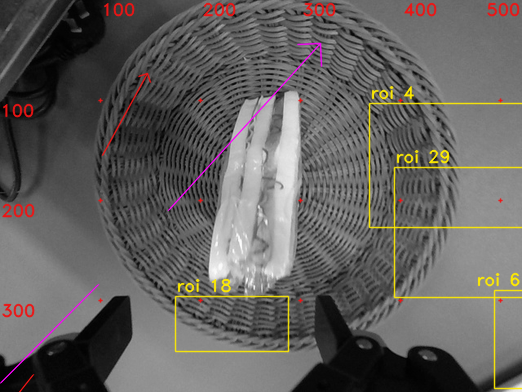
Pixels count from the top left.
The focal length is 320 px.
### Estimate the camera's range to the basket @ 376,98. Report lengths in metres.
0.244 m

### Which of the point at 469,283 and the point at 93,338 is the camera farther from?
The point at 469,283

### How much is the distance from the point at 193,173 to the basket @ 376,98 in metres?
0.171 m

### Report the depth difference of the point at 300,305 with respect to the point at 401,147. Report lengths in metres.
0.049 m

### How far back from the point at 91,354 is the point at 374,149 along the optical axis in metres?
0.155 m

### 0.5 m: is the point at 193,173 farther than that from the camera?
No

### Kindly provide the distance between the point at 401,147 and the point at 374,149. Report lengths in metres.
0.022 m

